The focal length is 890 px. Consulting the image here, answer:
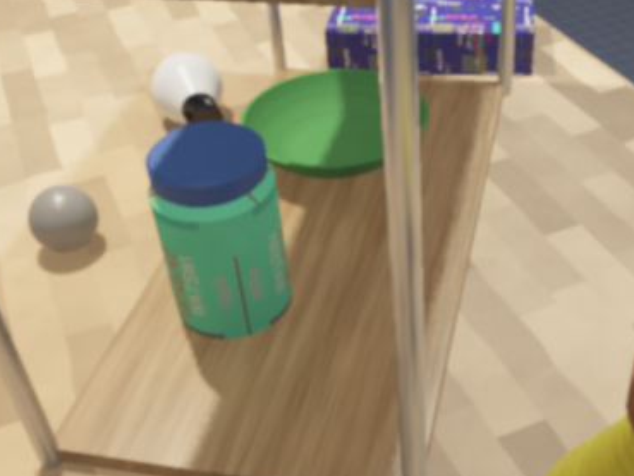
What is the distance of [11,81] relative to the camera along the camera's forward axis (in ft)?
2.547

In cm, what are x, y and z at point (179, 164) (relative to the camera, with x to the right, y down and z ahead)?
(-6.6, -3.6, 44.1)

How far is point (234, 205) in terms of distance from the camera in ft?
1.438

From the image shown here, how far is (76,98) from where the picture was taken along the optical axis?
744 millimetres

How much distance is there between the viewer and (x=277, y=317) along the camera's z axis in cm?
49.2

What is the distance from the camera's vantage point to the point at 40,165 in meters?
0.669

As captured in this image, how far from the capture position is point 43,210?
0.557m

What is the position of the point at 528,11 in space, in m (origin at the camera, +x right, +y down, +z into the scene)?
(0.172, -0.185, 0.715)

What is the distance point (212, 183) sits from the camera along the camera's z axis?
427 mm

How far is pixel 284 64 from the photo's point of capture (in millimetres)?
729

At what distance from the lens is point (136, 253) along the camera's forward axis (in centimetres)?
57.8

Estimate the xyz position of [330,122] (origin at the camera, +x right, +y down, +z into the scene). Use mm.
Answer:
(10, -84, 654)
